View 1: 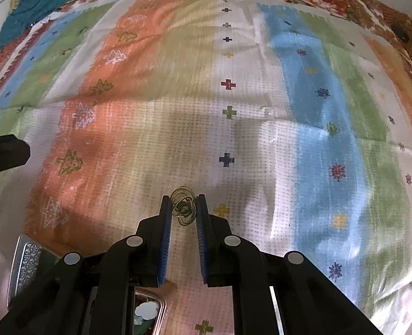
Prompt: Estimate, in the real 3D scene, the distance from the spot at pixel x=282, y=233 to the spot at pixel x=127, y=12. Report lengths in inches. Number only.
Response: 20.4

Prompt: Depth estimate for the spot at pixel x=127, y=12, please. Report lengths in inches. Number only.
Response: 13.6

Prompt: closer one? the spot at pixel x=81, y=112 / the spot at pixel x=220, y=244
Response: spot at pixel x=220, y=244

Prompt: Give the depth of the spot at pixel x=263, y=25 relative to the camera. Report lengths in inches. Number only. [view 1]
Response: 12.9

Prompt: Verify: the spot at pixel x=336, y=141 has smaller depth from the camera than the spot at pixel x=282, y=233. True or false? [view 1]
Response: False

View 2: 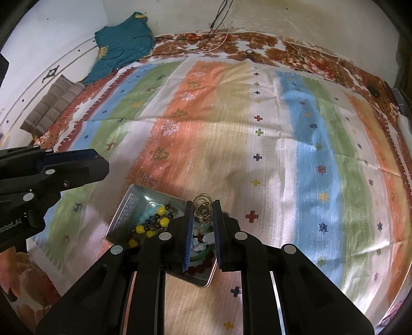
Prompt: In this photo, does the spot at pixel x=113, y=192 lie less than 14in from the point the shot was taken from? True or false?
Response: True

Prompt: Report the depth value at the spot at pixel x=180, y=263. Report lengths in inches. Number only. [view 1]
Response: 7.0

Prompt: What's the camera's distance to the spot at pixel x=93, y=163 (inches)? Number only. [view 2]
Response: 3.6

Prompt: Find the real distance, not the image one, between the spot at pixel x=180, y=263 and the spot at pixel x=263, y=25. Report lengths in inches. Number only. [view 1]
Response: 16.9

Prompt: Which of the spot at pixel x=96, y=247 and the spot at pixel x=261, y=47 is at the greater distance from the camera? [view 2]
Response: spot at pixel x=261, y=47

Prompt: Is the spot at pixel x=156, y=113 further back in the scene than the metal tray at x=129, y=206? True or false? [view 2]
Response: True

